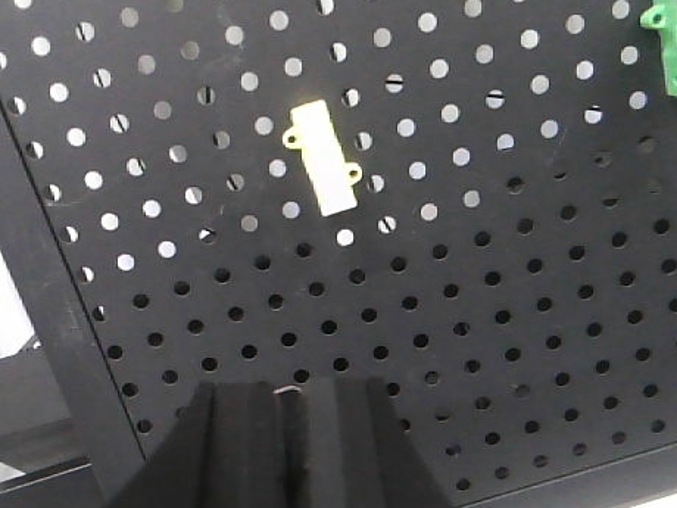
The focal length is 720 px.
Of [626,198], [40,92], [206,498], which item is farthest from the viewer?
[626,198]

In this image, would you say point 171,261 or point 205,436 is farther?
point 171,261

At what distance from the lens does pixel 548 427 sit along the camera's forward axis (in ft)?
0.944

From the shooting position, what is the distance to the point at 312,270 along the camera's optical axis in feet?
0.863

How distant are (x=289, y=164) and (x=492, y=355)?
10.5 cm

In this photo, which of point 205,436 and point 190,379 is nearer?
point 205,436

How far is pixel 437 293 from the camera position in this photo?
0.269 metres

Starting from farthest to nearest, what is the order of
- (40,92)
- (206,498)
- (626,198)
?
(626,198), (40,92), (206,498)

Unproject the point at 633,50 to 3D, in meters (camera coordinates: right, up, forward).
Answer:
(0.099, 0.069, 0.254)

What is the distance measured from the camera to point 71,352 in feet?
0.852

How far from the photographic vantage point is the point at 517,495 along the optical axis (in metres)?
0.294

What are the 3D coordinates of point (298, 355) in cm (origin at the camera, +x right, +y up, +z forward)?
(-1.5, -3.8, 27.1)

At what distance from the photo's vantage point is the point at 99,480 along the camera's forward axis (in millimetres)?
273

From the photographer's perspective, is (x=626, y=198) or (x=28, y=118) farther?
(x=626, y=198)

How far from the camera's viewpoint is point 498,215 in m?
0.264

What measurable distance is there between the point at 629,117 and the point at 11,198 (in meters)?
0.215

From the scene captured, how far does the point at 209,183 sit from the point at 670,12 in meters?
0.161

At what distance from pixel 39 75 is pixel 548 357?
0.681 ft

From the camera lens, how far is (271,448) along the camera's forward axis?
92 mm

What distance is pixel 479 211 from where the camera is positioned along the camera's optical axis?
0.263 metres

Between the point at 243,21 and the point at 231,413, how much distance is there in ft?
0.562

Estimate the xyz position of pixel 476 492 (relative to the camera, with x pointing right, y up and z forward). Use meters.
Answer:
(0.054, -0.094, 0.293)

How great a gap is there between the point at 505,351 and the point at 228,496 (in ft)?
0.686
